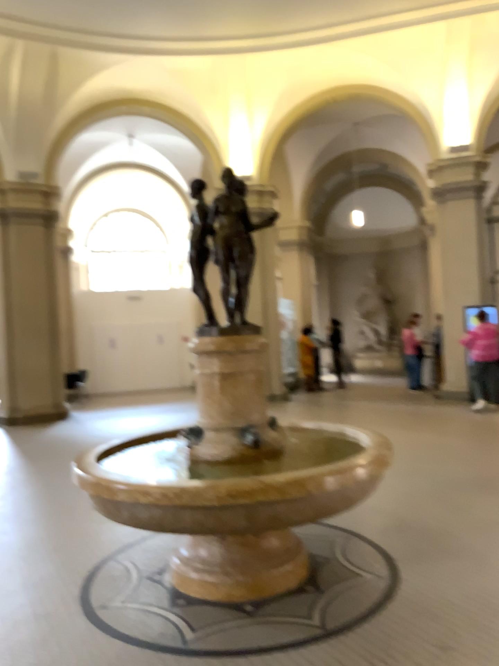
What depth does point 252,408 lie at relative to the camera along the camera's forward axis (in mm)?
3475

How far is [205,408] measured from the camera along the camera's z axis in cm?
348

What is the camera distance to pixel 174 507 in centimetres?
271

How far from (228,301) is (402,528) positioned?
212 cm

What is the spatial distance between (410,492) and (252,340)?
237 centimetres

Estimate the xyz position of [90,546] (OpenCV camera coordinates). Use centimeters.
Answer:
(-116, 157, 410)

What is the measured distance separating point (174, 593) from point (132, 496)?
0.87 metres

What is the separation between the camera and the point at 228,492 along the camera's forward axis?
2.67 meters

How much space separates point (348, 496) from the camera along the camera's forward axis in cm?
284

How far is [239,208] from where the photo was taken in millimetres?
3475

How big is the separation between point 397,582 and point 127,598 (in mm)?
1568

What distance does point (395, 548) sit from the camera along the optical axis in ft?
12.3

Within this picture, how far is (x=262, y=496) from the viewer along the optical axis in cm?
269

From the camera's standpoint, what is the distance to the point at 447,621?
2822mm

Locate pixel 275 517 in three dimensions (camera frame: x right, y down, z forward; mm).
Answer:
(121, 903, 2721)

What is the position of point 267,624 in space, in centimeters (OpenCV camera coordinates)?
(9, 151, 289)

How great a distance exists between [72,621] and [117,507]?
0.73 m
